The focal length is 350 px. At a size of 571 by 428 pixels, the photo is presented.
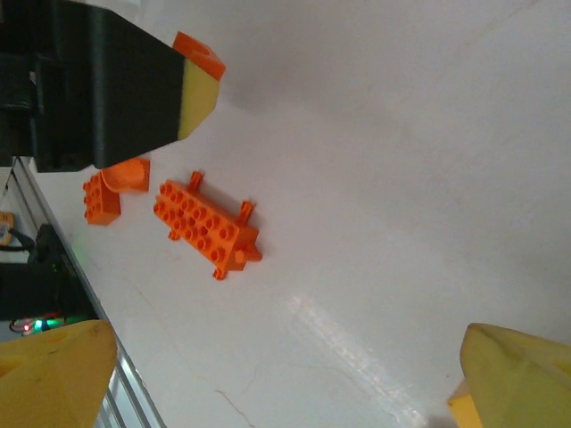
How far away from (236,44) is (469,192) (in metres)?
0.21

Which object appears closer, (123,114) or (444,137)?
(123,114)

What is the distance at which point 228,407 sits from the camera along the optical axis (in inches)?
9.27

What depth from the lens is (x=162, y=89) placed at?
0.471 ft

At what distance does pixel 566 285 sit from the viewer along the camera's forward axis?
138 millimetres

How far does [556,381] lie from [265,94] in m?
0.23

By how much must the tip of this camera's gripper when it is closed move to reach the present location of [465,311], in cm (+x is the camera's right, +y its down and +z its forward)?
(8.1, 1.1, 6.4)

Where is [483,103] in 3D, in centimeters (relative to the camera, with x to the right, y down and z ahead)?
(9.5, -5.2, 16.5)

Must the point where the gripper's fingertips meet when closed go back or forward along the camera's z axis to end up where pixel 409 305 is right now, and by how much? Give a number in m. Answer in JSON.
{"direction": "forward", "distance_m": 0.079}

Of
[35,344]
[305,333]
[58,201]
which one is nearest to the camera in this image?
[35,344]

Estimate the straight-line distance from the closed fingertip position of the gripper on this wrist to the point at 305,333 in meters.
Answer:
0.12

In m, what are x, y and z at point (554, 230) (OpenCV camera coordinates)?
(0.111, 0.007, 0.143)

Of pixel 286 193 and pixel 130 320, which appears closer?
pixel 286 193

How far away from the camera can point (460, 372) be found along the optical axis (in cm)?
15.6

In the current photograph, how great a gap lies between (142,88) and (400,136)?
0.423ft

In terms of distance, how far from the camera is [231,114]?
0.27m

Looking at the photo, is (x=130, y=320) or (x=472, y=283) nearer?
(x=472, y=283)

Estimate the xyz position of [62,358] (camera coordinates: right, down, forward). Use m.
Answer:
(-0.047, 0.031, 0.074)

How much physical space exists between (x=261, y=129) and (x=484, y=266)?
165 millimetres

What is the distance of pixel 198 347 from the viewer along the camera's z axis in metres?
0.26

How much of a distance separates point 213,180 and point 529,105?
0.672 ft

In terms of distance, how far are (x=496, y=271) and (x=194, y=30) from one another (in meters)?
0.31

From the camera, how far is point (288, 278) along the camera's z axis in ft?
0.72

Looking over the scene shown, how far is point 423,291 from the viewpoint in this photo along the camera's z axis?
0.559ft

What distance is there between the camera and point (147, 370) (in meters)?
0.30

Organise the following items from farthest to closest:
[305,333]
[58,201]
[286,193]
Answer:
[58,201]
[286,193]
[305,333]

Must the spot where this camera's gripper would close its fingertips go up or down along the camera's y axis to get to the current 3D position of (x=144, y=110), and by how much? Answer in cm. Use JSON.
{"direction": "up", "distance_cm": 7.6}
